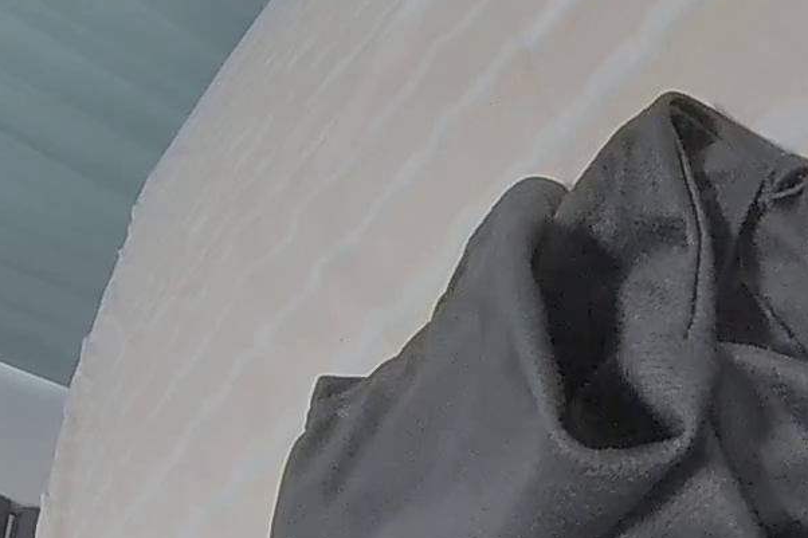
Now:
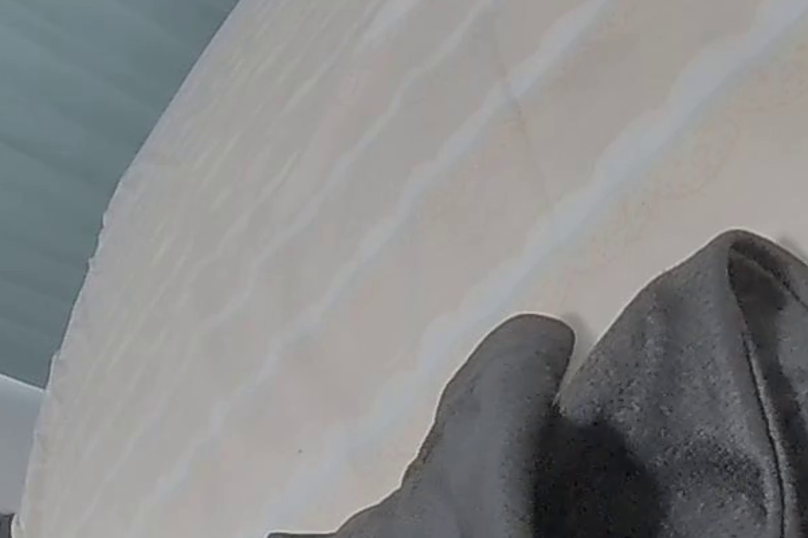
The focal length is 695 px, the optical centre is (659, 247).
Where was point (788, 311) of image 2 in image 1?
[713, 146]
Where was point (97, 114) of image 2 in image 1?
[123, 116]
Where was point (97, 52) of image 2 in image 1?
[125, 56]
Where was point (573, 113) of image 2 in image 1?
[571, 50]
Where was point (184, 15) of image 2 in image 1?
[210, 20]
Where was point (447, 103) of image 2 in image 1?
[470, 58]
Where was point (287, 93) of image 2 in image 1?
[323, 72]
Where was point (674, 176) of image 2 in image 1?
[643, 81]
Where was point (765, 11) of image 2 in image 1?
out of view
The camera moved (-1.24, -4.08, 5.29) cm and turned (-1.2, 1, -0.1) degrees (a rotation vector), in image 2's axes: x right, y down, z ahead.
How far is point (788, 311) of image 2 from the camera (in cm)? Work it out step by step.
Same point in image 1: (713, 146)
Lens distortion: small
With the camera's turn undone = (713, 146) rotated by (1.2, -1, 0.1) degrees = (701, 131)
Disparity in y = 131 − 311 = -180 px
Pixels from centre = 131 − 247 = -116 px
Depth = (focal length × move down − pixels from centre × move ahead) / disparity = (695 × (-4.08) − (-116) × 5.29) / (-180) = (-2835.6 − (-613.64)) / (-180) = -2221.96 / (-180) = 12.3 cm
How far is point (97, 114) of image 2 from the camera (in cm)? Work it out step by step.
Same point in image 1: (123, 116)
Lens distortion: too large to triangulate
Depth by eye ≈ 135.5 cm
